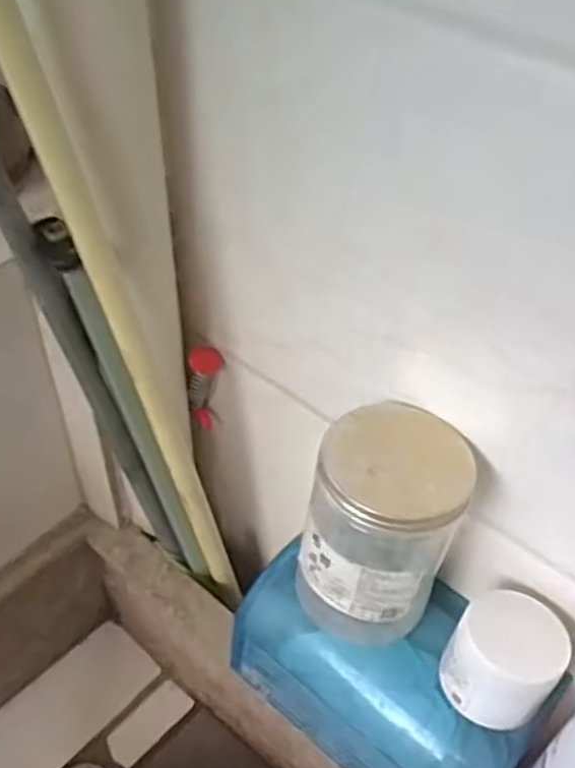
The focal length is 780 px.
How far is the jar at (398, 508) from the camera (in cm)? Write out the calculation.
Endpoints: (421, 409), (331, 633)
Physical span ≈ 16.2 cm
Span in pixels = √((421 - 331)² + (633 - 409)²) = 241 px
Depth = focal length × physical span / span in pixels = 780 × 16.2 / 241 = 52.4 cm
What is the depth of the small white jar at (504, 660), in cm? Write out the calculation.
Endpoints: (536, 599), (472, 723)
Physical span ≈ 9.1 cm
Span in pixels = √((536 - 472)² + (723 - 599)²) = 140 px
Depth = focal length × physical span / span in pixels = 780 × 9.1 / 140 = 50.7 cm
